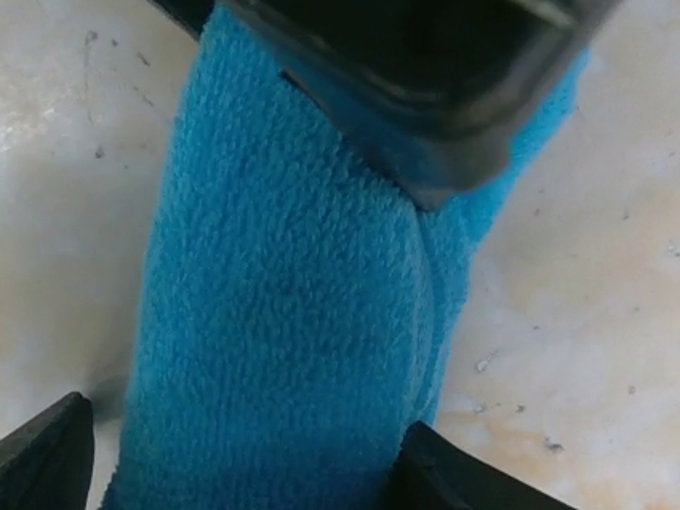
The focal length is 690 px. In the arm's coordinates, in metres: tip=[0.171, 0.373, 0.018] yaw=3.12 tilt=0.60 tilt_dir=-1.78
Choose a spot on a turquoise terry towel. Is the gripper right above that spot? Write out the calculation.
Turquoise terry towel: at (304, 285)
Spot straight below the gripper: (228, 405)
Error right in the image ≈ 0.006 m
Error up in the image ≈ 0.038 m
Image right, in the arm's axes = (cos(yaw), sin(yaw)) = (cos(3.12), sin(3.12)) = (-1.000, 0.022)
Image up, in the arm's axes = (-sin(yaw), cos(yaw)) = (-0.022, -1.000)
Move = error right × image right + error up × image up = 0.006 × (-1.000, 0.022) + 0.038 × (-0.022, -1.000) = (-0.007, -0.038) m
Goal = tip + move = (0.171, 0.373) + (-0.007, -0.038) = (0.164, 0.335) m
Distance to move = √((-0.007)² + (-0.038)²) = 0.039 m
Lined up (within 0.02 m)? 0.039 ≥ 0.02, so no
